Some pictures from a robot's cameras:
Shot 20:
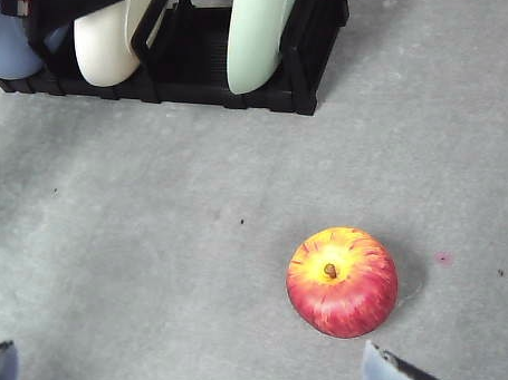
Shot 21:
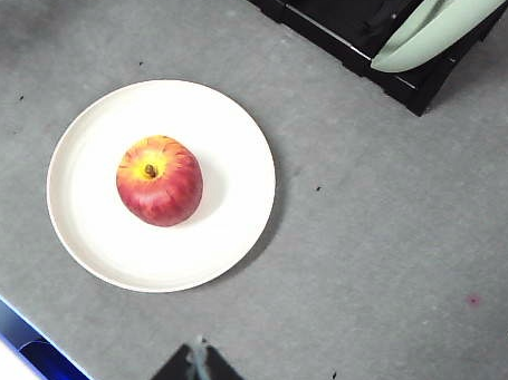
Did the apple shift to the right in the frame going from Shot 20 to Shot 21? No
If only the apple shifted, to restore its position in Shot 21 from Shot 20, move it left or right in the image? Left
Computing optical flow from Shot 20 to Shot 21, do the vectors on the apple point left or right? Left
